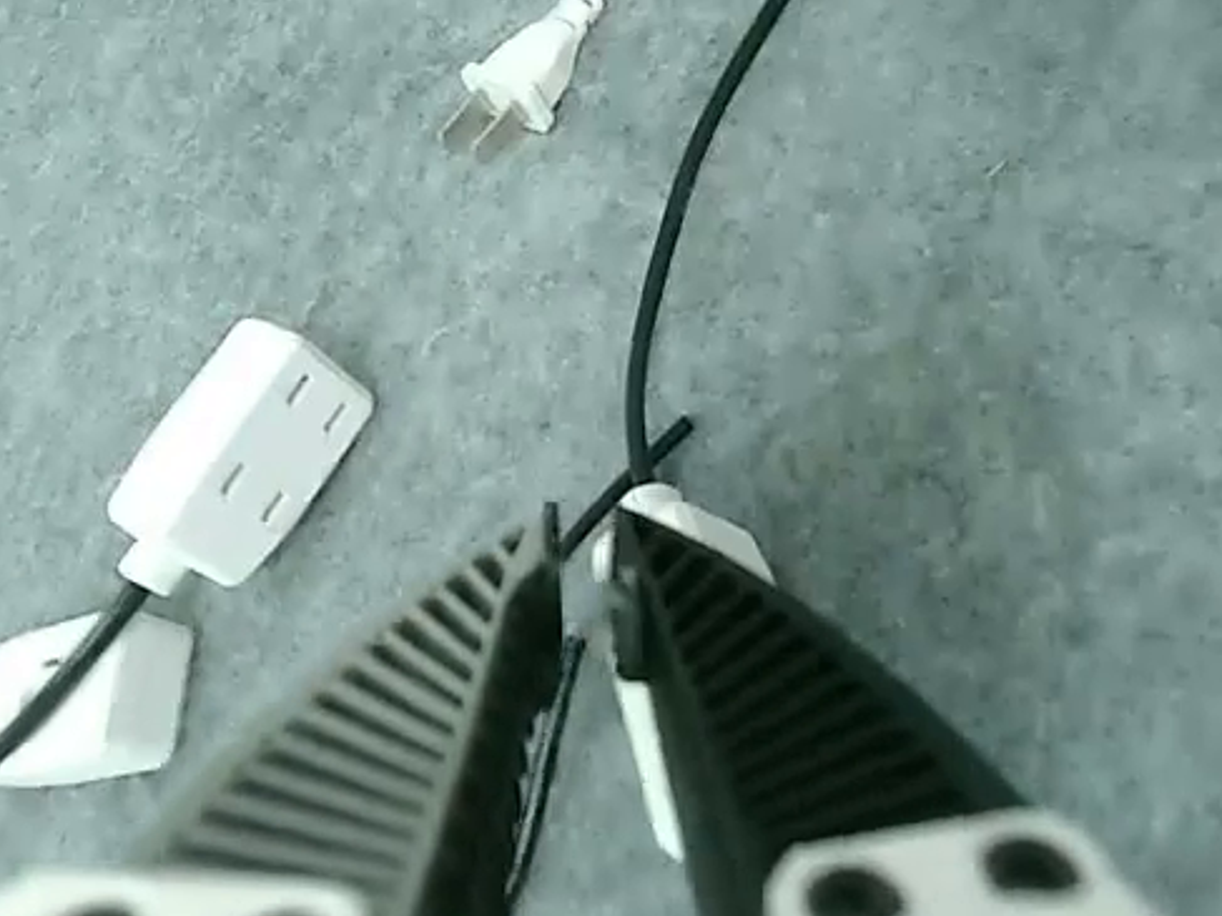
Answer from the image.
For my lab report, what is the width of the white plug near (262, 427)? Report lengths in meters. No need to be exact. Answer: About 0.03 m, judging by the image.
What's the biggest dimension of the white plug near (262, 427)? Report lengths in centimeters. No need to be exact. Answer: 5 cm or so.
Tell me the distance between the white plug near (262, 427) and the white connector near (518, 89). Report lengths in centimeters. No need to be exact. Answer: Roughly 8 cm.
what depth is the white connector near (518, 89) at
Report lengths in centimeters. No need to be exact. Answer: Somewhere near 21 cm.
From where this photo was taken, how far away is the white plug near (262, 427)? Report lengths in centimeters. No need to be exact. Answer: Its depth is about 20 cm.
